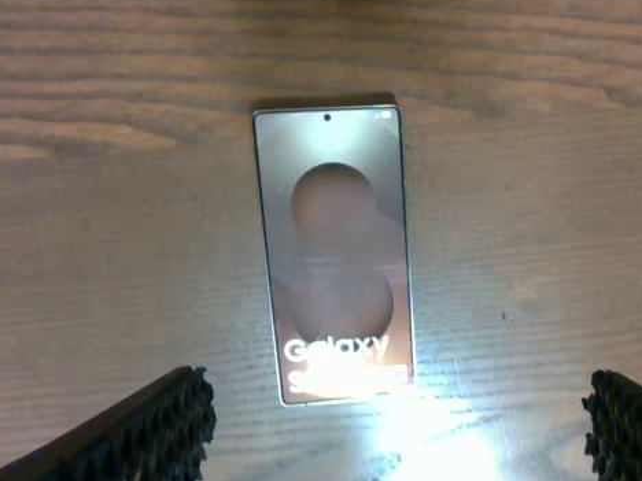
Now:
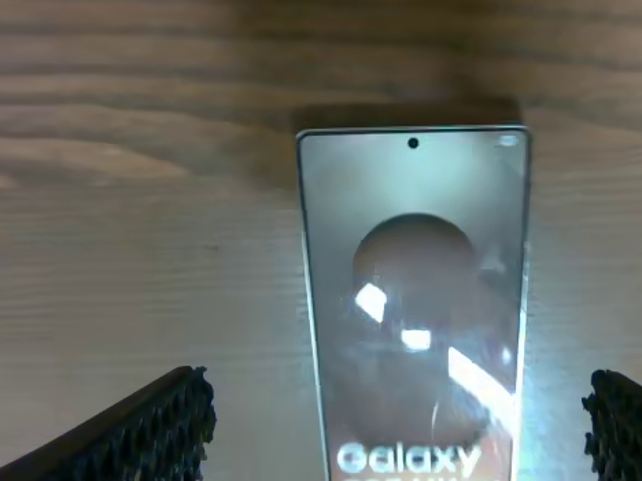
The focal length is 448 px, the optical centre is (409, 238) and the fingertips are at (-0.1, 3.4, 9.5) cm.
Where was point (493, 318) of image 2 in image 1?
[387, 236]
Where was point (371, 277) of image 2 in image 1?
[303, 209]
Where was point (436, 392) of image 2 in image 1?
[353, 295]
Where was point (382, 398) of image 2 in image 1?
[315, 300]
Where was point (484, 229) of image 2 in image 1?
[376, 171]
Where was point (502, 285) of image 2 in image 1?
[392, 211]
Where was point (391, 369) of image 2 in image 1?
[320, 277]
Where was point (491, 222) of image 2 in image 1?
[380, 167]
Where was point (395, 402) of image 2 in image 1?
[324, 304]
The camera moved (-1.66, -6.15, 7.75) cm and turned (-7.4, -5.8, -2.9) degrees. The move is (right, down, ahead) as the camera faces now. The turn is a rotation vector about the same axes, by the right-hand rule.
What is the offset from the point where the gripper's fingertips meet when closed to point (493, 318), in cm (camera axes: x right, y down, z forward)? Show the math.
In image 1: (387, 236)
Lens distortion: small
Corrected for the turn = (387, 236) rotated by (7.4, 5.8, 2.9) degrees = (434, 178)
Shift in y = 178 - 318 = -140 px
Pixels from centre = 178 - 238 = -60 px
Depth = (focal length · move down - pixels from centre · move ahead) / shift = (448 · (-6.15) - (-60) · 7.75) / (-140) = (-2755.2 - (-465)) / (-140) = -2290.2 / (-140) = 16.4 cm
Right of the camera = (x - centre x) · depth / focal length = (493 - 409) · 16.4 / 448 = 3.1 cm
Down from the camera = (y - centre y) · depth / focal length = (318 - 238) · 16.4 / 448 = 2.9 cm
Offset = (right, down, depth) - fingertips = (3.1, 2.9, 16.4) - (-0.1, 3.4, 9.5) = (3.2, -0.5, 6.9) cm
Is that point where the fingertips would close? no
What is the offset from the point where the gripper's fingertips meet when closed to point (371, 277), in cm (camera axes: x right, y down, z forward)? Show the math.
In image 1: (303, 209)
Lens distortion: small
Corrected for the turn = (303, 209) rotated by (7.4, 5.8, 2.9) degrees = (352, 147)
Shift in y = 147 - 277 = -130 px
Pixels from centre = 147 - 238 = -91 px
Depth = (focal length · move down - pixels from centre · move ahead) / shift = (448 · (-6.15) - (-91) · 7.75) / (-130) = (-2755.2 - (-705.25)) / (-130) = -2049.95 / (-130) = 15.8 cm
Right of the camera = (x - centre x) · depth / focal length = (371 - 409) · 15.8 / 448 = -1.3 cm
Down from the camera = (y - centre y) · depth / focal length = (277 - 238) · 15.8 / 448 = 1.4 cm
Offset = (right, down, depth) - fingertips = (-1.3, 1.4, 15.8) - (-0.1, 3.4, 9.5) = (-1.2, -2.0, 6.3) cm
Is that point where the fingertips would close? no
